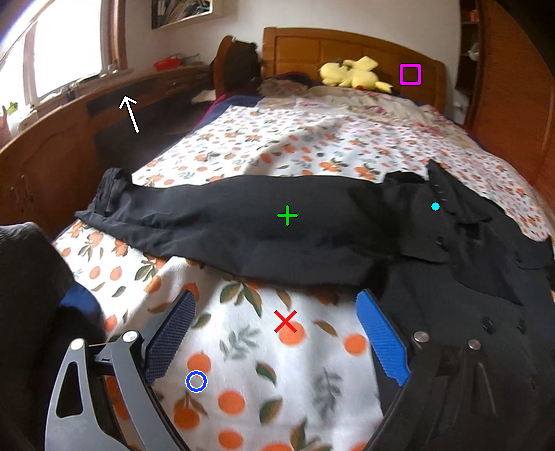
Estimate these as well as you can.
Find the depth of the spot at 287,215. 0.205m
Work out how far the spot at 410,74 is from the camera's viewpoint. 1.037m
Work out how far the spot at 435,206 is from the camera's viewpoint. 0.270m
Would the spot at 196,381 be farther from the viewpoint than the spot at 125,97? no
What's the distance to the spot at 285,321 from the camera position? 0.169m
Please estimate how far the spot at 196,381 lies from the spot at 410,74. 1.939m
